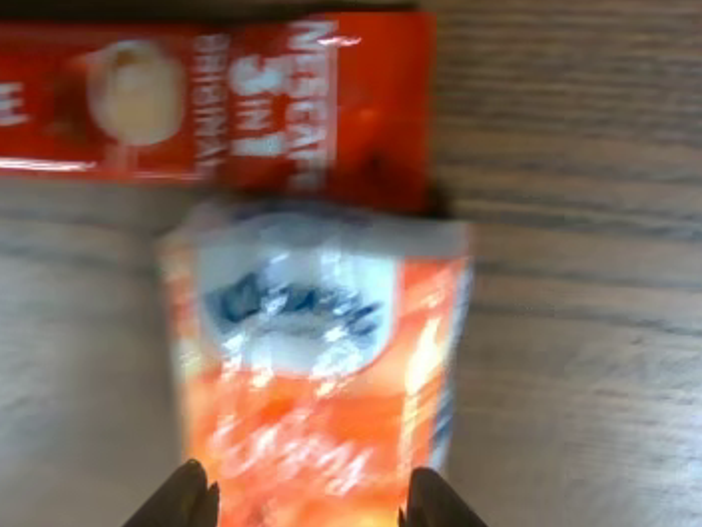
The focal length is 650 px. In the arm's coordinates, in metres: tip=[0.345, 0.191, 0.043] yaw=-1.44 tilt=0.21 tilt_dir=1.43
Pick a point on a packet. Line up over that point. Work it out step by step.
Packet: at (316, 286)
Spot straight below the gripper: (329, 408)
Error right in the picture ≈ -0.003 m
Error up in the picture ≈ 0.024 m
Picture right, in the arm's axes = (cos(yaw), sin(yaw)) = (cos(-1.44), sin(-1.44)) = (0.130, -0.991)
Picture up, in the arm's axes = (-sin(yaw), cos(yaw)) = (0.991, 0.130)
Move = error right × picture right + error up × picture up = -0.003 × (0.130, -0.991) + 0.024 × (0.991, 0.130) = (0.023, 0.006) m
Goal = tip + move = (0.345, 0.191) + (0.023, 0.006) = (0.368, 0.197) m
Length of the move = √(0.023² + 0.006²) = 0.024 m
Lined up before moving (within 0.02 m)? 0.024 ≥ 0.02, so no
